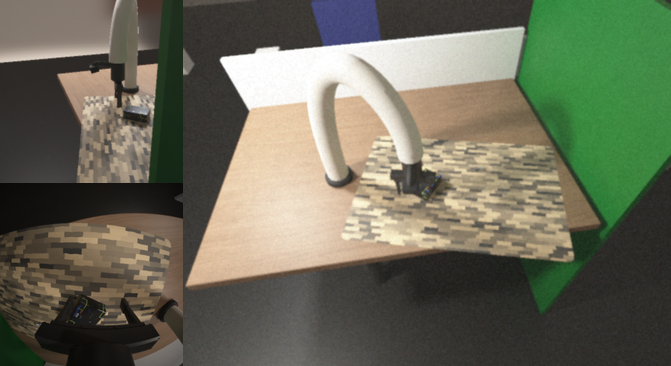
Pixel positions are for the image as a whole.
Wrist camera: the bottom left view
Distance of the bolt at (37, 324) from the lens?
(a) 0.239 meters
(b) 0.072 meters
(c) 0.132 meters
(a) 0.239 meters
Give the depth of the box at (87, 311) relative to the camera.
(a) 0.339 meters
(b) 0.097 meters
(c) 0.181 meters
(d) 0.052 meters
(c) 0.181 meters
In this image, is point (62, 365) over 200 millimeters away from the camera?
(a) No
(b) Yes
(b) Yes
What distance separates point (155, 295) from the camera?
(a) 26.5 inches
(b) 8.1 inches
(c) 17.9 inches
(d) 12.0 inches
(b) 8.1 inches
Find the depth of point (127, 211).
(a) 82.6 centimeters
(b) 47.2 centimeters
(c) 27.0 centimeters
(a) 82.6 centimeters
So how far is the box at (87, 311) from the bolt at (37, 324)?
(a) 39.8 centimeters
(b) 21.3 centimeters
(b) 21.3 centimeters
